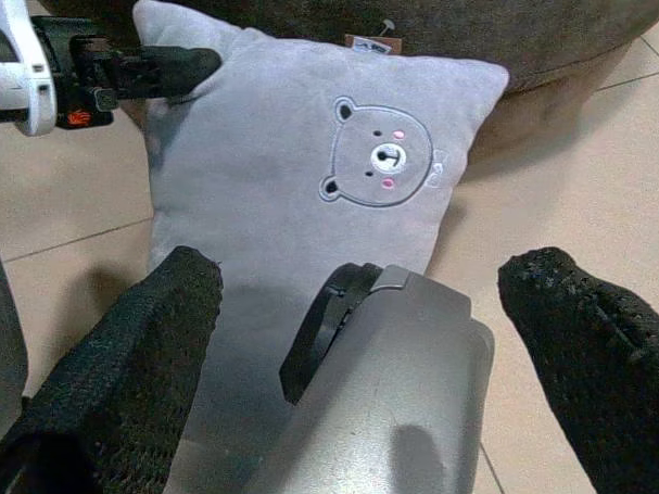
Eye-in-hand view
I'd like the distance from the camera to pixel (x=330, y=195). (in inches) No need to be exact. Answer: Roughly 11 inches from the viewpoint.
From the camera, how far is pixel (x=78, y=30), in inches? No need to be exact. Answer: The camera is 9 inches from pixel (x=78, y=30).
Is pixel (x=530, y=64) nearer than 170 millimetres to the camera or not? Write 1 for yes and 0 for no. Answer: 0
